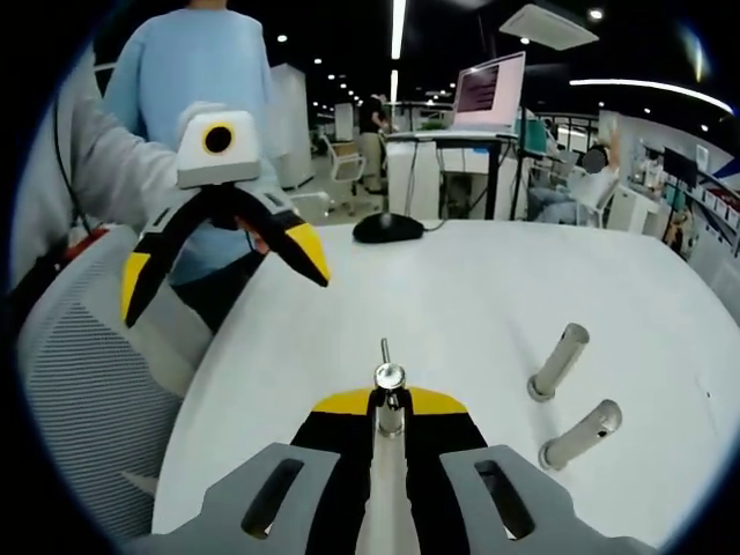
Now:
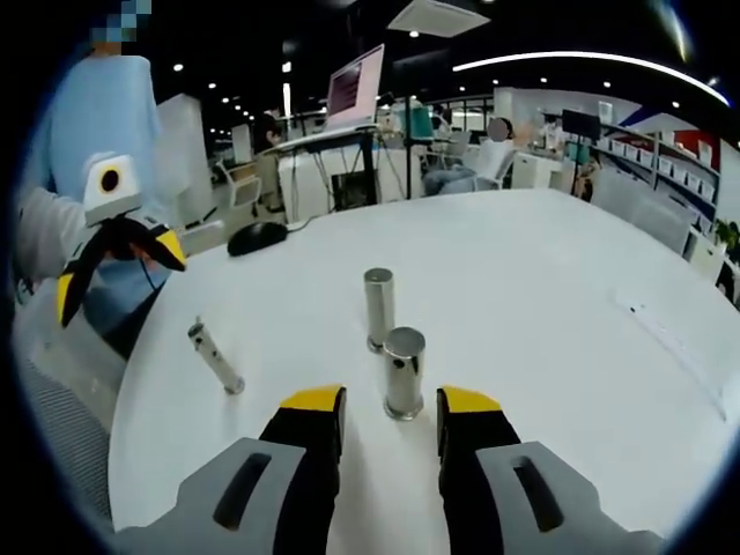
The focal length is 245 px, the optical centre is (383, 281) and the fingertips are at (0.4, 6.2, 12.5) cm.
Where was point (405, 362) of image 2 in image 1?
[606, 433]
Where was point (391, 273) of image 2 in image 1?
[585, 332]
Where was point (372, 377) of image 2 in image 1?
[527, 422]
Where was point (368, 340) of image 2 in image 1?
[529, 383]
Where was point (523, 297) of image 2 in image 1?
[641, 363]
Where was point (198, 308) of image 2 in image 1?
[316, 296]
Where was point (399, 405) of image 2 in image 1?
[560, 459]
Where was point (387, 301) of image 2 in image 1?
[573, 359]
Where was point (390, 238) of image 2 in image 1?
[523, 262]
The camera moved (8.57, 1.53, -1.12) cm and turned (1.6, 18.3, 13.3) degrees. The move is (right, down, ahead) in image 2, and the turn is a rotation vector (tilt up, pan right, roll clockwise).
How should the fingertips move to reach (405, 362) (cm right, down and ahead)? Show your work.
In image 1: (606, 433)
Lens distortion: too large to triangulate
Depth: about 10.6 cm
Right of the camera: about 1.0 cm
Down from the camera: about 3.7 cm
From the fingertips = (right, down, depth) - fingertips = (1.0, 3.7, 10.6) - (0.4, 6.2, 12.5) = (0.6, -2.5, -1.9) cm
Between the fingers? no
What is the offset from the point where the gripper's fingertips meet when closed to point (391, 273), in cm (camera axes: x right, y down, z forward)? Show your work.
In image 1: (585, 332)
Lens distortion: too large to triangulate
Depth: about 16.0 cm
Right of the camera = (x - centre x) * depth / focal length = (391 - 383) * 16.0 / 245 = 0.5 cm
Down from the camera = (y - centre y) * depth / focal length = (273 - 281) * 16.0 / 245 = -0.5 cm
From the fingertips = (right, down, depth) - fingertips = (0.5, -0.5, 16.0) - (0.4, 6.2, 12.5) = (0.1, -6.7, 3.5) cm
Between the fingers? no
